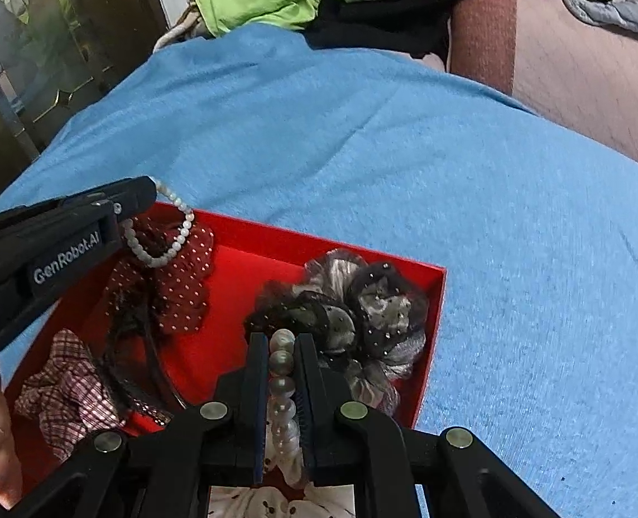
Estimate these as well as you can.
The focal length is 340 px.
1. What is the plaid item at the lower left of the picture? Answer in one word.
Scrunchie
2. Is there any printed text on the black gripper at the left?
Yes, there is white text printed on it.
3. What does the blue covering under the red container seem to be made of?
Woven fabric
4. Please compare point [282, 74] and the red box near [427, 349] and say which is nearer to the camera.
The red box near [427, 349]
